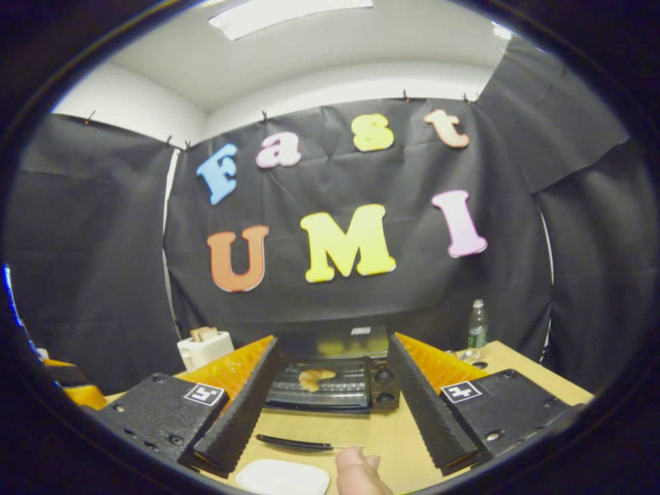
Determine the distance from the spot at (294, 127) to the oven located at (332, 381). 130.2cm
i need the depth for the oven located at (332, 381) 51.6cm
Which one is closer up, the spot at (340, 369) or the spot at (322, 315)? The spot at (340, 369)
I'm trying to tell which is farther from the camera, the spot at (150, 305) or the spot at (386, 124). The spot at (386, 124)
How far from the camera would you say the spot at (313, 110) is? 104.9cm
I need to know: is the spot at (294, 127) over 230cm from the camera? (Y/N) N
